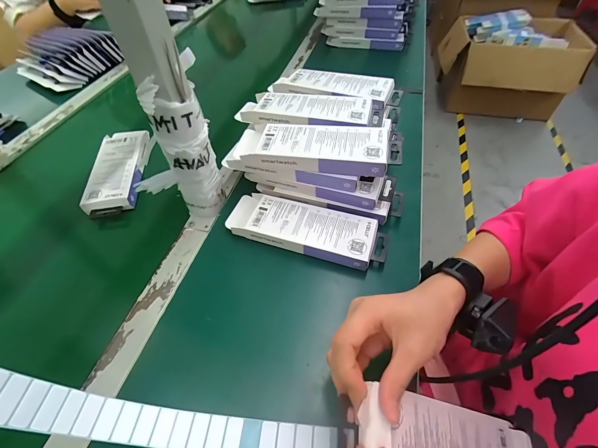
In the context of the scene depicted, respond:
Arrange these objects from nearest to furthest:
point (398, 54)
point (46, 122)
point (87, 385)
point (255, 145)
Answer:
point (87, 385)
point (255, 145)
point (46, 122)
point (398, 54)

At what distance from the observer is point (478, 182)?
1.499 m

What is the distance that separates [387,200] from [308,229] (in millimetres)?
118

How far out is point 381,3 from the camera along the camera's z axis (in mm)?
731

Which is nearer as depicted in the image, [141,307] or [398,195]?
[141,307]

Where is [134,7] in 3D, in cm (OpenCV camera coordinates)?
(-13.8, -18.2, 25.2)

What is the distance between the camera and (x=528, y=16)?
149.5cm

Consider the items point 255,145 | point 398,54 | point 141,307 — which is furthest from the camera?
point 398,54

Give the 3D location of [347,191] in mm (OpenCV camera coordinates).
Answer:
(67, -45, 415)

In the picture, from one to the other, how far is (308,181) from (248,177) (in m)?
0.106

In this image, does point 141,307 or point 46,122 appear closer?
point 141,307

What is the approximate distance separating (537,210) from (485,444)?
225 mm

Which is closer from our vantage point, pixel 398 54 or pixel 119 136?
pixel 119 136

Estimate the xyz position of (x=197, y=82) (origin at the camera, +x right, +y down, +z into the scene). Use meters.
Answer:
(-0.738, -1.036, 2.195)

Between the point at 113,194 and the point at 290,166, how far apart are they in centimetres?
28.7

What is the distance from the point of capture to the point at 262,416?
0.299 meters

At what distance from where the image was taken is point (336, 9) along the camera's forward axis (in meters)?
0.769

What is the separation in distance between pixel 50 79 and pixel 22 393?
30.22 inches

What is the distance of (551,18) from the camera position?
1.576m

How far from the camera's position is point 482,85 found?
1.560m

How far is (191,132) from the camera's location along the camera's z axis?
1.146 feet

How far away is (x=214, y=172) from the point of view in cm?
42.5

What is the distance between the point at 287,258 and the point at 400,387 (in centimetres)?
22.5
